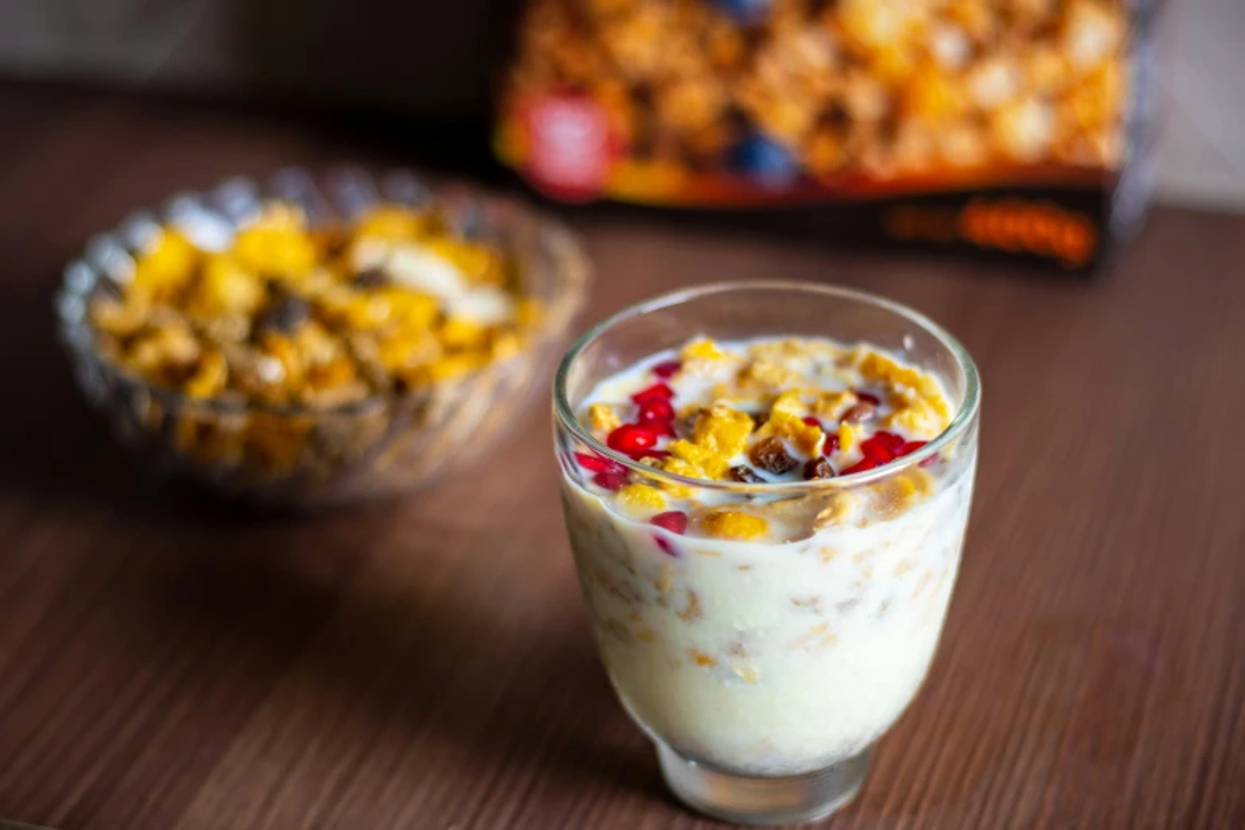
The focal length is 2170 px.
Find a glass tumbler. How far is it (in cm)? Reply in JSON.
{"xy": [787, 606], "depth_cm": 41.1}
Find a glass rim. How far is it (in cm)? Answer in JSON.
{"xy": [773, 487], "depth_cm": 39.8}
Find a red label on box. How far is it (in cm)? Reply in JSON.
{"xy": [568, 147], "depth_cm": 68.8}
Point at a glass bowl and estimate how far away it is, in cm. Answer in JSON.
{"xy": [318, 431], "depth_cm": 51.6}
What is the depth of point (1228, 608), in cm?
49.8
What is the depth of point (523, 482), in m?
0.560
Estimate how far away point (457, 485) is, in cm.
56.0
